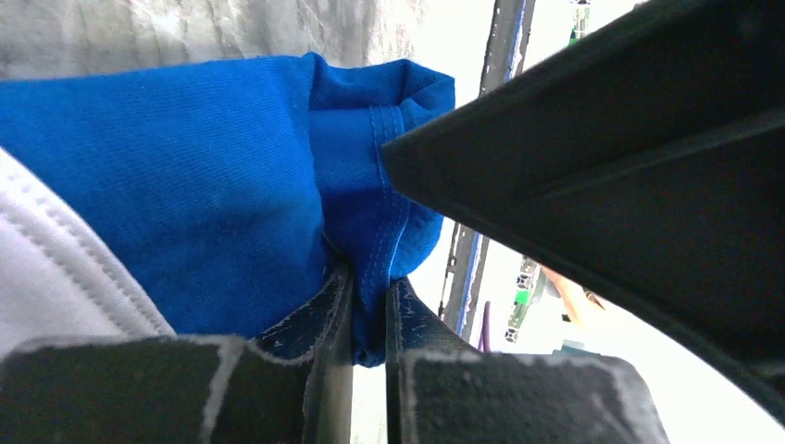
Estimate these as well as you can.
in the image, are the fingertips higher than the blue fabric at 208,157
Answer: No.
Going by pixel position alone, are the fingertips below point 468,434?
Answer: No.
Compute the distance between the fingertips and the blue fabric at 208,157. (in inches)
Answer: Distance is 3.1 inches.
